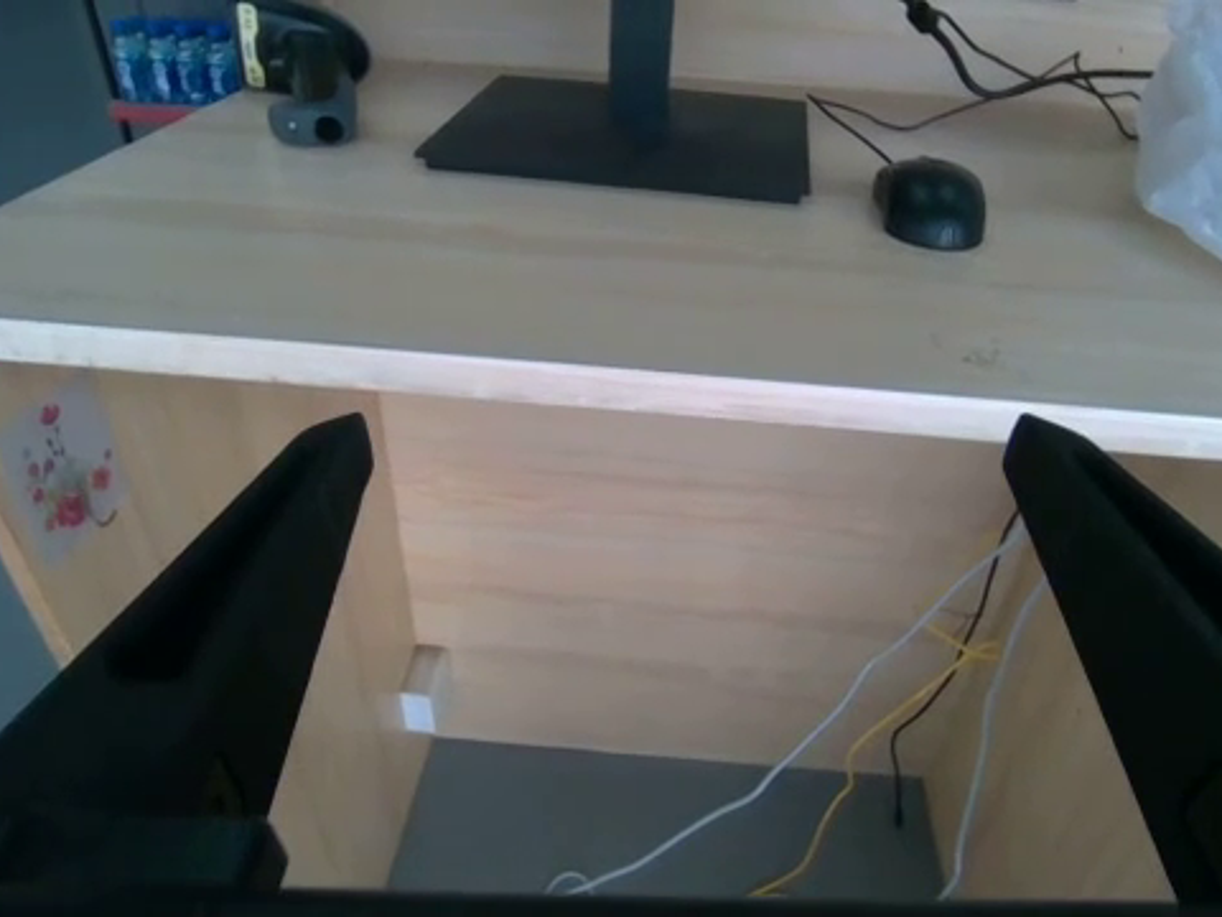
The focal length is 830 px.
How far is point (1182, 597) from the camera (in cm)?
9.1
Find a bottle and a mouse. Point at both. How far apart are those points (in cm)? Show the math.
Bottle: pixel (166, 49), depth ~ 151.4 cm
Mouse: pixel (925, 189), depth ~ 41.3 cm
Offset in the image plane ~ 120.5 cm
Depth offset = 151.4 - 41.3 = 110.1 cm
Total distance = sqrt(offset in the image plane**2 + depth offset**2) = sqrt(120.5**2 + 110.1**2) = 163.2 cm
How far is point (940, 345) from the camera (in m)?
0.321
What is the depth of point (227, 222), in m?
0.372
